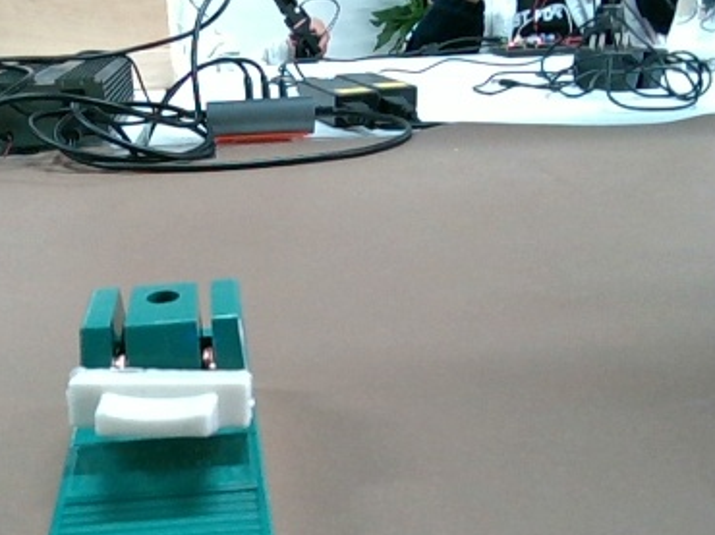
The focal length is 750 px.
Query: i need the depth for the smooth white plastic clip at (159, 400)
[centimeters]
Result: Close to 15.0 cm.
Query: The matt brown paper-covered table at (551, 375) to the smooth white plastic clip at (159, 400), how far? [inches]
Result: Just about 5.9 in.
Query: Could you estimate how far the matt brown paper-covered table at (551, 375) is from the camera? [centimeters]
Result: 24.4 cm from the camera.
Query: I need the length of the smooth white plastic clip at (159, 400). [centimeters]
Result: Around 3.8 cm, longest side.
